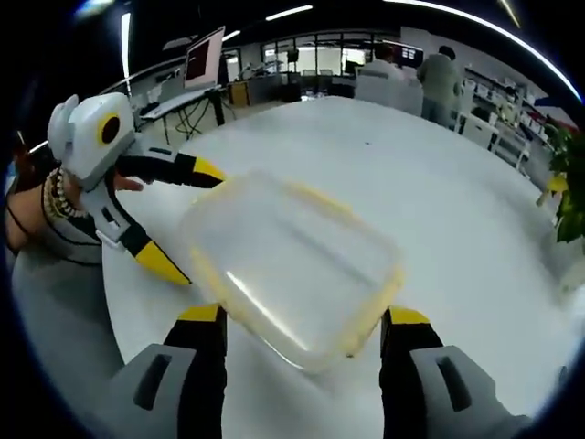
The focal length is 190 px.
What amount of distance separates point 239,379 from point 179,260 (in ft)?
0.522

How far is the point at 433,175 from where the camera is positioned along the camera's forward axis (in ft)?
1.075

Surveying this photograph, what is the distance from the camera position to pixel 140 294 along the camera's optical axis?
17.0 centimetres

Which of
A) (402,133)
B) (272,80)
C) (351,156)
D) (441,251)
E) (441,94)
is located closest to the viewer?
(441,251)

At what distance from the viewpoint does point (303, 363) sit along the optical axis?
0.130 metres

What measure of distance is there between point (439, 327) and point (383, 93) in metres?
1.334

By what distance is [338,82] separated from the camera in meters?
3.464

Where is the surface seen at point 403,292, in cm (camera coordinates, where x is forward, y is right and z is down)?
(17.1, 10.7, 7.2)

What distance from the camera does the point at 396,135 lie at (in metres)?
0.474

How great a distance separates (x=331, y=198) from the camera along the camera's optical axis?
0.908 ft

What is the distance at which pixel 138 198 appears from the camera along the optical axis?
317 millimetres

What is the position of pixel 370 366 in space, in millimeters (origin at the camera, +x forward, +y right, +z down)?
(124, 60, 123)

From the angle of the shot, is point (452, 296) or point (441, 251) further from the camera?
point (441, 251)

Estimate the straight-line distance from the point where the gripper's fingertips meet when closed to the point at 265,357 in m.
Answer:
0.074

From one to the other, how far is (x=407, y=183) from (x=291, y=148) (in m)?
0.251

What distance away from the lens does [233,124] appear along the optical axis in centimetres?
59.2

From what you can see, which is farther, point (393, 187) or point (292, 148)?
point (292, 148)

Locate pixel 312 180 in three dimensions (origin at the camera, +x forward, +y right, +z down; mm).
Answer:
(311, 20, -68)

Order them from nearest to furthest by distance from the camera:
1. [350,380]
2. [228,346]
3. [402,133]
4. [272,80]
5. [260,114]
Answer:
1. [350,380]
2. [228,346]
3. [402,133]
4. [260,114]
5. [272,80]

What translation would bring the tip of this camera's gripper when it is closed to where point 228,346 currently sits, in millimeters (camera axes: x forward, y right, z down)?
(14, -77, 57)

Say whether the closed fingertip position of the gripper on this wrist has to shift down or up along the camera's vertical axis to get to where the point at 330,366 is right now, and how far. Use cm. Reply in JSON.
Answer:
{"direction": "down", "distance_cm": 6.6}

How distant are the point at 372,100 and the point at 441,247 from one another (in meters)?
1.219

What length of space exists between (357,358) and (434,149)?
0.553 metres

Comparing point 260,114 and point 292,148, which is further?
point 260,114

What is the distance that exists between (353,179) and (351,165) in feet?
0.155

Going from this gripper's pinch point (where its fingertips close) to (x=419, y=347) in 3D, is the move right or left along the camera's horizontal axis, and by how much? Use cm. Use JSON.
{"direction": "right", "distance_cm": 3.7}

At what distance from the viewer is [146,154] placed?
0.143 meters
